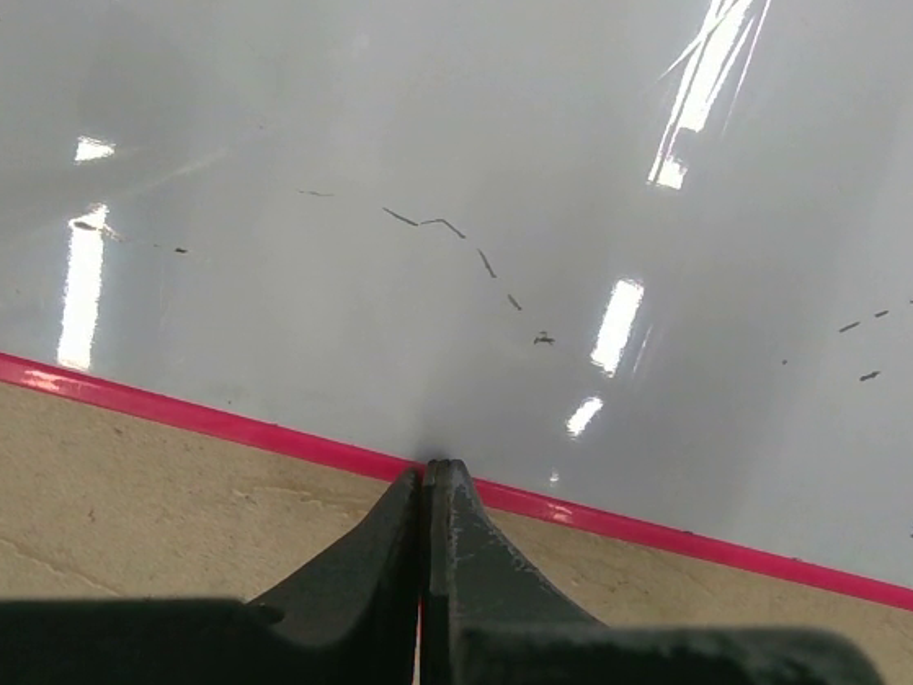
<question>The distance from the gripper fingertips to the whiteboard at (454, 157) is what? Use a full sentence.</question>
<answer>Measured at the fingertips, my distance to the whiteboard at (454, 157) is 6.4 cm.</answer>
